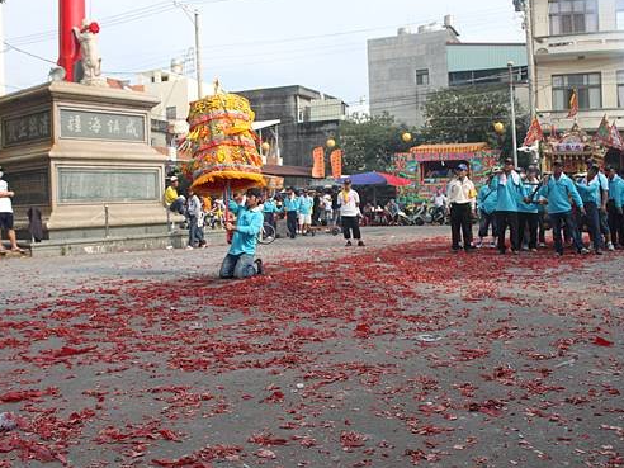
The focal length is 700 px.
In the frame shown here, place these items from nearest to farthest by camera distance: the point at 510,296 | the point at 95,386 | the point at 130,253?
the point at 95,386 → the point at 510,296 → the point at 130,253

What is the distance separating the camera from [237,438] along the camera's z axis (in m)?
3.68

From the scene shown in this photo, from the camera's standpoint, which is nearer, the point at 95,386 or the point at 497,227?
the point at 95,386

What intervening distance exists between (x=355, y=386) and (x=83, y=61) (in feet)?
56.5

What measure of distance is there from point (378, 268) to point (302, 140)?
41732mm

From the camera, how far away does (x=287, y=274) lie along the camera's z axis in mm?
10697

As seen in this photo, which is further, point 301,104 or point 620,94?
point 301,104

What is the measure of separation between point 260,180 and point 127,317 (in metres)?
4.74

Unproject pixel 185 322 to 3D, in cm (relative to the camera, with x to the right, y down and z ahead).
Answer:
(-127, 89, 706)

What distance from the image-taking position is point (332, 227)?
28604 mm

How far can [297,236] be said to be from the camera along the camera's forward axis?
1020 inches

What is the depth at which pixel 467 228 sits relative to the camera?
14.3 metres

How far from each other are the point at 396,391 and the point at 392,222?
98.1 feet

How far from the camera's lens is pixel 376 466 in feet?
10.8

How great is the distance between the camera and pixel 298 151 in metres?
53.2

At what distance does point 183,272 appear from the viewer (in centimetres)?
1186

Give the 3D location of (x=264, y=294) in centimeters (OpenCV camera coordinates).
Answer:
(-59, 75, 867)

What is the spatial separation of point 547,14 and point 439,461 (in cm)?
3531

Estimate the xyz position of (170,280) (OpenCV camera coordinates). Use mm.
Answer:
(-2131, 707, 10559)

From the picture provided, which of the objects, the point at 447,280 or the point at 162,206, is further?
the point at 162,206

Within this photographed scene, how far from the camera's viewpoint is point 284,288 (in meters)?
9.17

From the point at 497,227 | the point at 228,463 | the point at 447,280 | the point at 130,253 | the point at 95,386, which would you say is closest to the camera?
the point at 228,463

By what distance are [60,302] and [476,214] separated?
1972 cm
